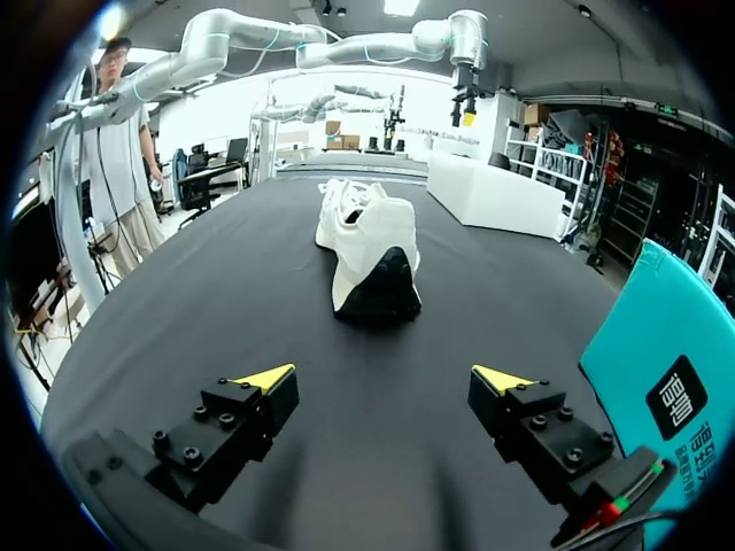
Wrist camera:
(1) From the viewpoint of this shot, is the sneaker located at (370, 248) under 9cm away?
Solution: Nope.
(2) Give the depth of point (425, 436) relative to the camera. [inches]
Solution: 5.6in.
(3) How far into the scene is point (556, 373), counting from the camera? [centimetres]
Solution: 18.8cm.
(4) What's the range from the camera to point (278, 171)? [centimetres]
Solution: 117.1cm.
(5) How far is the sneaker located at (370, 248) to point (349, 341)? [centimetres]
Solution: 8.5cm.
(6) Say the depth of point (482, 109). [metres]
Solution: 3.641m.
